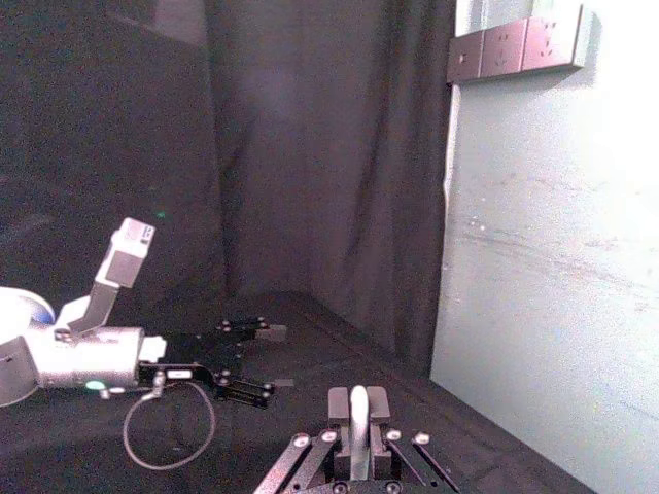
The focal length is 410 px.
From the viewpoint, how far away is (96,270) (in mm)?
763

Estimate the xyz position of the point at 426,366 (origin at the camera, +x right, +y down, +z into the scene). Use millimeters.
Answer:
(239, 291, 988)

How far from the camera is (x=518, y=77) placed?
736 mm

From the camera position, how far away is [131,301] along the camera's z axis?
80.4cm

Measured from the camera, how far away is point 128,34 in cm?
67.7

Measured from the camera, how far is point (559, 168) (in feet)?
2.28

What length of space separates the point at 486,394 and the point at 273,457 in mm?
598

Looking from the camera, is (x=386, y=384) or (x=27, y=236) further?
(x=27, y=236)

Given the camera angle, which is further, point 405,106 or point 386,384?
point 405,106

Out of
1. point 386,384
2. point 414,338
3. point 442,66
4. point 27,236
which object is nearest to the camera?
point 386,384

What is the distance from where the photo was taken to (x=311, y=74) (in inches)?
31.36

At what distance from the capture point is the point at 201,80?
2.409 ft

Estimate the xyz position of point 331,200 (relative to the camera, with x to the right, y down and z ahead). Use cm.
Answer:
(0.5, -10.4, 88.4)

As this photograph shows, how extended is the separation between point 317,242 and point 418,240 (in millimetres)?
226

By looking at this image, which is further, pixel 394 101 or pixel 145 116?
pixel 394 101

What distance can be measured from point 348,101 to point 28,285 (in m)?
0.70

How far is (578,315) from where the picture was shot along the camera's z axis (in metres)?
0.69

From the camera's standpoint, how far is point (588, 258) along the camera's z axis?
2.200 ft

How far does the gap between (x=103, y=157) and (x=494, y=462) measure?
2.474 ft

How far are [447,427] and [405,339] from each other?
46.9cm

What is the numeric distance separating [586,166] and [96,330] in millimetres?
730

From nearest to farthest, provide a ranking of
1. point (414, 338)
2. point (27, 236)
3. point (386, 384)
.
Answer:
point (386, 384), point (27, 236), point (414, 338)

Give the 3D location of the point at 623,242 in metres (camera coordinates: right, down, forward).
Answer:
(0.459, -0.009, 0.626)
